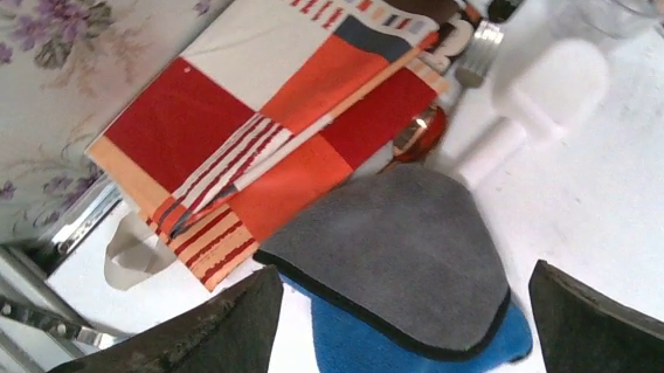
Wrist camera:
Q: Tell me the width of the grey cloth seen at column 395, row 248 in the real world. Report lengths in m. Format: JSON
A: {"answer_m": 0.158}
Q: For the log: distance between the grey cloth seen at column 395, row 248 and the white scoop seen at column 562, row 88 (m)? Format: JSON
A: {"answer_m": 0.182}
Q: Report the depth value at the white scoop. Report lengths in m. Format: JSON
A: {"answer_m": 0.358}
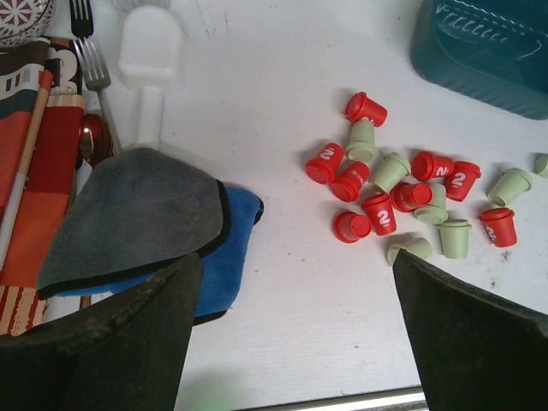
Q: For the log: distance between the white scoop seen at column 152, row 46 and the grey cloth seen at column 147, row 210 (m)? Format: JSON
A: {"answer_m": 0.174}
Q: Report the depth value at the grey cloth. Report lengths in m. Format: JSON
A: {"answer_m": 0.327}
